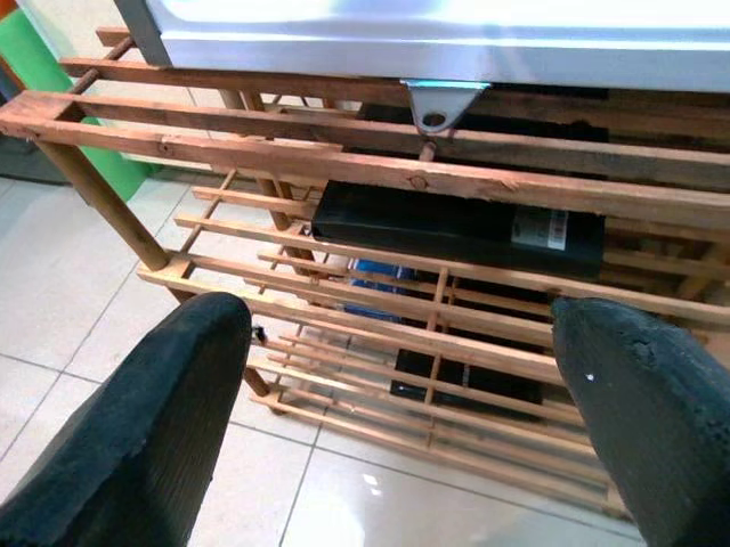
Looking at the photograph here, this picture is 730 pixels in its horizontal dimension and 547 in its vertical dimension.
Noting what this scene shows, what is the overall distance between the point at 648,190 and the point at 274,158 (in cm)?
19.3

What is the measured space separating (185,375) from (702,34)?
256 mm

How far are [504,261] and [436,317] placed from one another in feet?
0.244

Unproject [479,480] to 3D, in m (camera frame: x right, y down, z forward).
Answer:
(0.192, 0.348, 0.750)

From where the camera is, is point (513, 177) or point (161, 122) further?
point (161, 122)

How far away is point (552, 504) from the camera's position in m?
0.718

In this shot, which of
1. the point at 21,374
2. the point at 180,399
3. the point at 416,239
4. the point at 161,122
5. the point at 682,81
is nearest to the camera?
the point at 180,399

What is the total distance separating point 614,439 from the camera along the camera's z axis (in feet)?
0.260

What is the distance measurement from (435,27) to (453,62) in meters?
0.023

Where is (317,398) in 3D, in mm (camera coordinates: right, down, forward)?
(-77, 227, 799)

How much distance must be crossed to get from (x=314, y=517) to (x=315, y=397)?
0.629ft

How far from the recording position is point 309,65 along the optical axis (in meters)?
0.277

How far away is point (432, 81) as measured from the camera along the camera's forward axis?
262 mm

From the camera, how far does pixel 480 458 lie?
2.496ft

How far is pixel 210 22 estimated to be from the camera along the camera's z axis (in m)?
0.269

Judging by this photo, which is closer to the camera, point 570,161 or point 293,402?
point 570,161

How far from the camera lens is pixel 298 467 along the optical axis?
2.612ft

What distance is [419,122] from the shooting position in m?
0.256

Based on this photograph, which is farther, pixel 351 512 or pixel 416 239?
pixel 351 512

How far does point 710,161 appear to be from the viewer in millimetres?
220

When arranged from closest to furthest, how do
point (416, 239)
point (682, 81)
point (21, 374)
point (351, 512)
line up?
point (682, 81) → point (416, 239) → point (351, 512) → point (21, 374)

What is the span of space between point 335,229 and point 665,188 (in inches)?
10.69

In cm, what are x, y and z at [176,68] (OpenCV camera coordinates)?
(-12.8, -13.6, 31.6)
